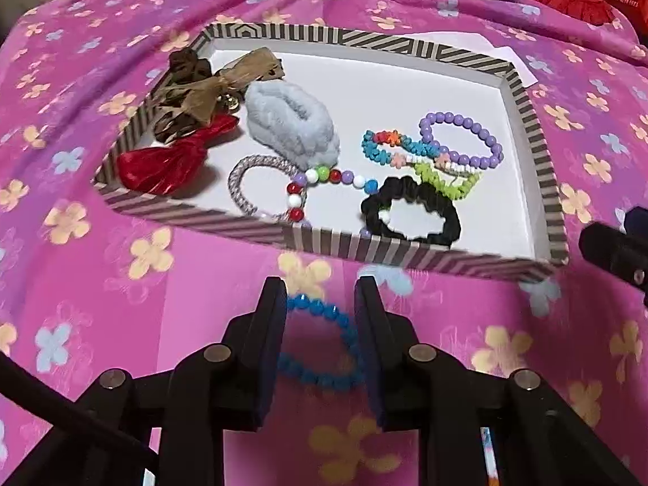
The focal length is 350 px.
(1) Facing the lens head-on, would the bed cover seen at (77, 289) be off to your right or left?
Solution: right
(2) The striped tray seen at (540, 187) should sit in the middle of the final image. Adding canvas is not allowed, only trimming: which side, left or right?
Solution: left
